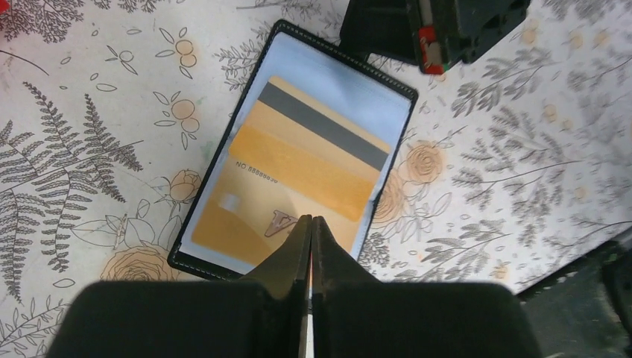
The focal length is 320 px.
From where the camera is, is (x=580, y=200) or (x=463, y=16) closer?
(x=463, y=16)

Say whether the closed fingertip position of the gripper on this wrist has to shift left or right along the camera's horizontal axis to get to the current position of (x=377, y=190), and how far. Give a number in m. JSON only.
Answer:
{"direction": "right", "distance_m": 0.039}

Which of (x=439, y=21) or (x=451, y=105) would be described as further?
(x=451, y=105)

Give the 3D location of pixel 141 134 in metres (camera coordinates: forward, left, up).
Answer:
(0.177, 0.098, 0.027)

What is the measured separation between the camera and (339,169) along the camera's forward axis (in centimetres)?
19.1

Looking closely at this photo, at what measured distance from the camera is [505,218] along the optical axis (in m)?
0.233

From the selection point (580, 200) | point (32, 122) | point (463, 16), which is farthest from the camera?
point (580, 200)

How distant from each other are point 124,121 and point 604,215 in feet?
1.158

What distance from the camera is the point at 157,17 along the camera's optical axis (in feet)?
0.600

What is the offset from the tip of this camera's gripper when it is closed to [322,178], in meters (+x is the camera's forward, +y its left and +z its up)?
(0.038, -0.005, 0.021)

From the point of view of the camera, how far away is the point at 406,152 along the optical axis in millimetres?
216

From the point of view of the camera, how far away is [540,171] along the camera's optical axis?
0.797 ft

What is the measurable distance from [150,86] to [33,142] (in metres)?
0.064

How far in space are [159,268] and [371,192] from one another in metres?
0.129

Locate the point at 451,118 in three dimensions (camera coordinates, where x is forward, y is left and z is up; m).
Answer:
(0.227, -0.095, 0.046)

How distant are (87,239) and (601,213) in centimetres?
36.1

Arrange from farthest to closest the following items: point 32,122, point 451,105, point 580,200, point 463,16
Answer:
point 580,200 > point 451,105 > point 32,122 > point 463,16

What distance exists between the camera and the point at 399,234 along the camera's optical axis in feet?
0.693

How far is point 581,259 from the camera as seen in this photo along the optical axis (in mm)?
248

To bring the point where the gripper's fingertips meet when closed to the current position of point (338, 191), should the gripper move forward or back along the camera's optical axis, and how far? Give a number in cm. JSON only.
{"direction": "forward", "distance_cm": 4.0}

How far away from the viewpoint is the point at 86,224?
168 millimetres

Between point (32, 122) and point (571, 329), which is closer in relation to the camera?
point (32, 122)

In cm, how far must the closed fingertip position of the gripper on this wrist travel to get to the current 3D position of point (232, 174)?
5.5

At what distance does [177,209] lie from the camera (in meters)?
0.180

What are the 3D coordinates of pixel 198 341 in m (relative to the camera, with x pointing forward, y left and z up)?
(0.030, 0.011, -0.015)

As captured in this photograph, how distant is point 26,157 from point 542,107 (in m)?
0.339

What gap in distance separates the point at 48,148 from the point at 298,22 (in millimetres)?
158
